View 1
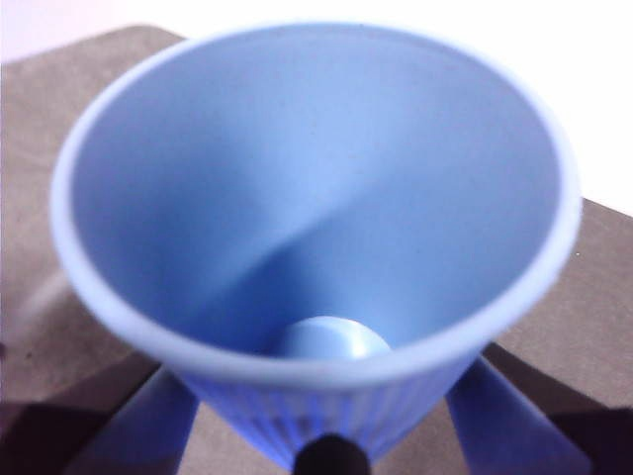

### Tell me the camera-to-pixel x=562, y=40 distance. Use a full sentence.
Pixel x=562, y=40 has a depth from the camera of 23.6 in.

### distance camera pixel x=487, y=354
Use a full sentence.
Pixel x=487, y=354 sits 3.7 in from the camera.

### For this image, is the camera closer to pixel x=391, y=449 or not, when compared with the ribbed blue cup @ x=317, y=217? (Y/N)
Y

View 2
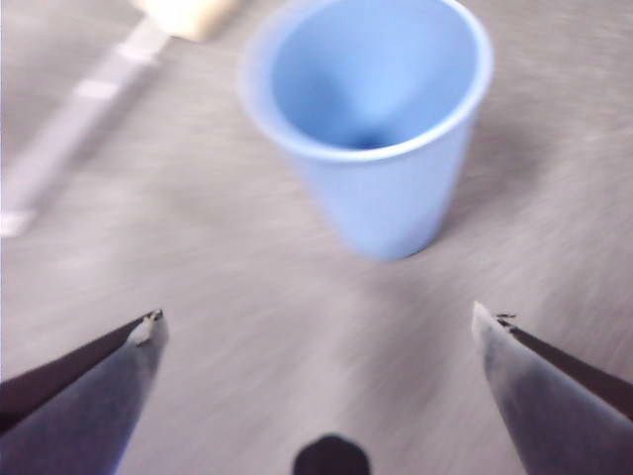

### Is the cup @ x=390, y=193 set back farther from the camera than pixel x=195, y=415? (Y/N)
Y

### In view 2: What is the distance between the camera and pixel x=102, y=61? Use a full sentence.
The z-distance from the camera to pixel x=102, y=61 is 14.1 in.

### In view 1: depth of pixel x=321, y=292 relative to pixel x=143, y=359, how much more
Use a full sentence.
With pixel x=143, y=359 set to zero depth, pixel x=321, y=292 sits at 2.1 in.

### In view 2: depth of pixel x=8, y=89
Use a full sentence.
The distance between the lens and pixel x=8, y=89 is 14.4 in.

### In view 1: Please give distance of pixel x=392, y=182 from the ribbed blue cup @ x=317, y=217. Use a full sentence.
The segment joining pixel x=392, y=182 and the ribbed blue cup @ x=317, y=217 has a length of 1.0 in.

